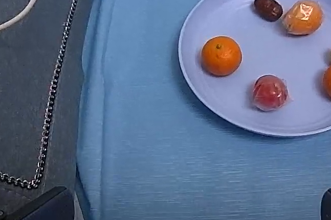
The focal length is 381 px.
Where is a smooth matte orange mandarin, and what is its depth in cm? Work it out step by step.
Location: (220, 56)
Edges: (221, 36), (221, 77)
Span in the image = 77 − 36 = 41 px
Physical span ≈ 3.8 cm
Depth = focal length × physical span ÷ span in the image = 381 × 3.8 ÷ 41 = 35.3 cm
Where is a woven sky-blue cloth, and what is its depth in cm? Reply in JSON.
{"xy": [211, 192], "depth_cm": 30.8}
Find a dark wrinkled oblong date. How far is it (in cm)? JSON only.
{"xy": [266, 8], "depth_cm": 38.6}
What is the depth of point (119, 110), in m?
0.35
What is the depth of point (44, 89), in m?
0.31
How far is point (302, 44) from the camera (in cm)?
37.2
